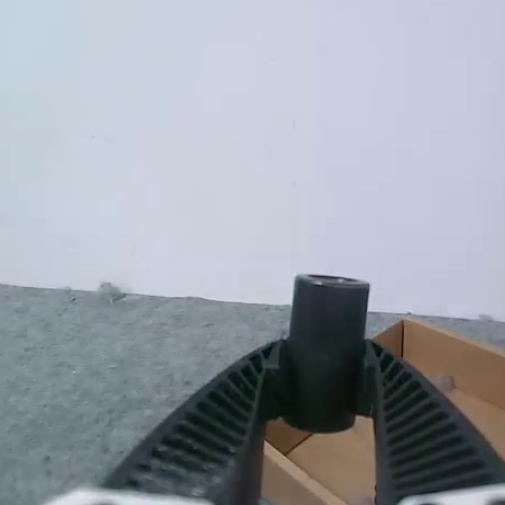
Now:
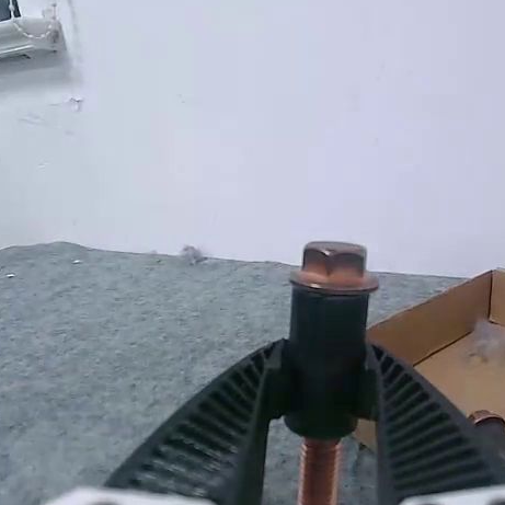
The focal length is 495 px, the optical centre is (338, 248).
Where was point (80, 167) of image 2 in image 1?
out of view
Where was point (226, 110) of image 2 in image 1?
[139, 148]
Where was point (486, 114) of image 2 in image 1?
[397, 163]
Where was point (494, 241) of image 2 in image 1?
[408, 279]
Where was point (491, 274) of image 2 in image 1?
[402, 324]
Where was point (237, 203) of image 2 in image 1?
[155, 239]
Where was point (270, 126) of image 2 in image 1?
[186, 165]
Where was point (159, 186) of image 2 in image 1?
[70, 222]
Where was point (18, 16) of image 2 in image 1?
out of view
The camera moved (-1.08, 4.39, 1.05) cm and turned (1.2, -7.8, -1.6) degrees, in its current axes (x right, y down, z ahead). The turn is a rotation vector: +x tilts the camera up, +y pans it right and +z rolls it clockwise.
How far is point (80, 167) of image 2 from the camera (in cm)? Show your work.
Same point in image 1: out of view, so can't triangulate
Estimated depth ≈ 56.6 cm
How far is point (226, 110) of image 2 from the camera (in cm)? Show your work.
Same point in image 1: (139, 148)
Lens distortion: small
Corrected for the turn = (139, 148) rotated by (-1.2, 7.8, 1.6) degrees = (217, 158)
Disparity in y = 158 − 110 = 48 px
Pixels from centre = 158 − 248 = -90 px
Depth = (focal length × move down − pixels from centre × move ahead) ÷ disparity = (495 × 4.39 − (-90) × 1.05) ÷ 48 = (2173.05 − (-94.5)) ÷ 48 = 2267.55 ÷ 48 = 47.2 cm
